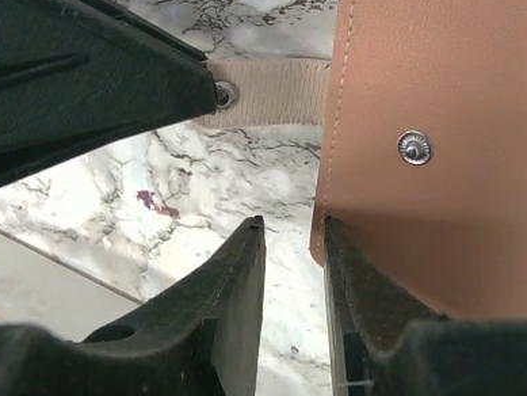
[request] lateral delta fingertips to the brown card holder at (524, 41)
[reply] 4.9 cm to the right
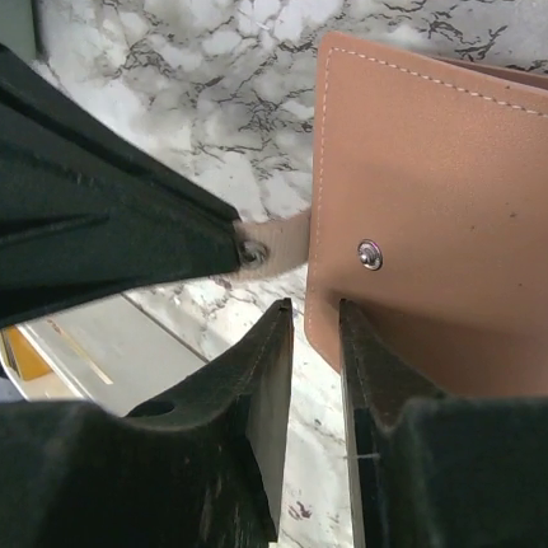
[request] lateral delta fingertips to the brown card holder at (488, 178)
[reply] 3.7 cm to the right
